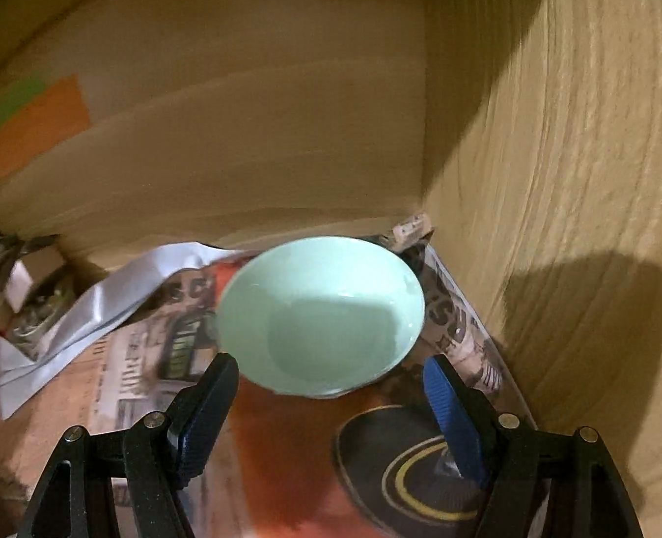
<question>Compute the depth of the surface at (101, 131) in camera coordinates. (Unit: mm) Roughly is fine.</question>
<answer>207 mm</answer>
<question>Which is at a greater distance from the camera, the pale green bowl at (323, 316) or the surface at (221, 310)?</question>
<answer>the pale green bowl at (323, 316)</answer>
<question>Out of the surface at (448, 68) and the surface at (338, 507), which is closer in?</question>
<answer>the surface at (338, 507)</answer>
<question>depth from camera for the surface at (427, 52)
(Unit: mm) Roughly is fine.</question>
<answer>200 mm</answer>
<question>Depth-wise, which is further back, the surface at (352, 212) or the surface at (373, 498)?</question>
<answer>the surface at (352, 212)</answer>
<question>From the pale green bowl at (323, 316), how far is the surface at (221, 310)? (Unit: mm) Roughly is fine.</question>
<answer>88 mm</answer>
